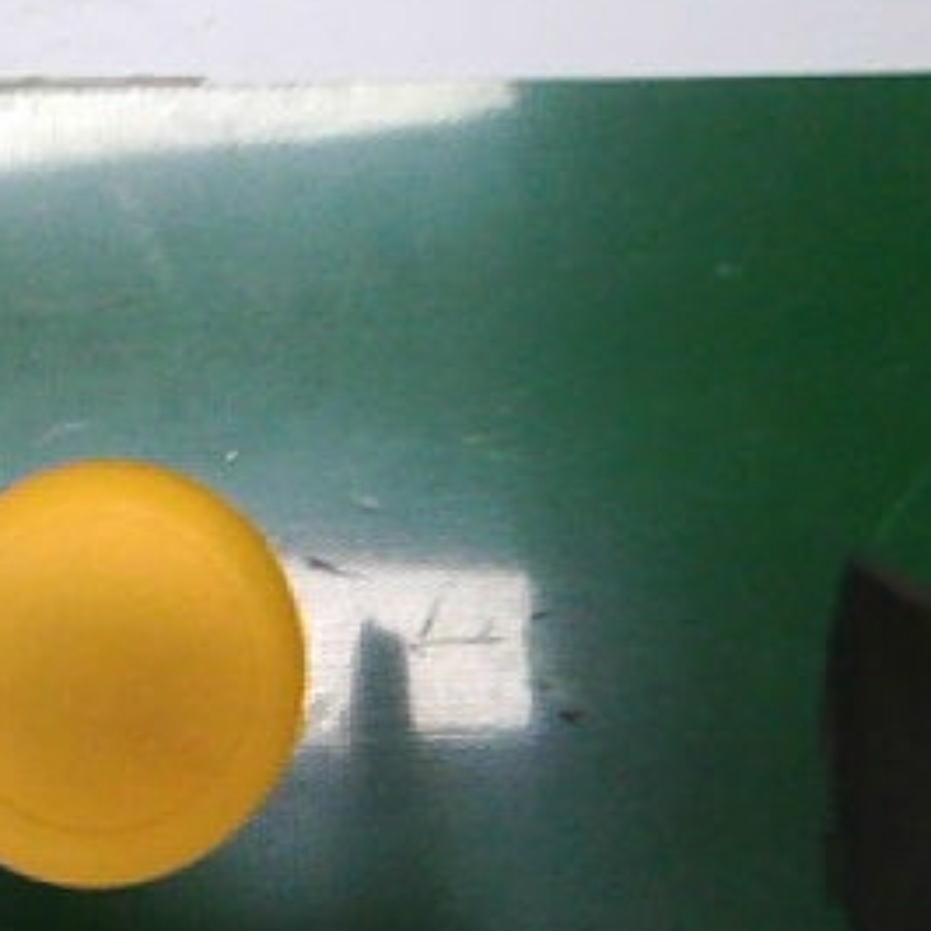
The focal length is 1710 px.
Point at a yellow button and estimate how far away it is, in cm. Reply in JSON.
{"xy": [106, 631], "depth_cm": 15.4}
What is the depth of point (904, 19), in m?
0.321
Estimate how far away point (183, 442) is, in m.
0.235
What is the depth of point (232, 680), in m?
0.154
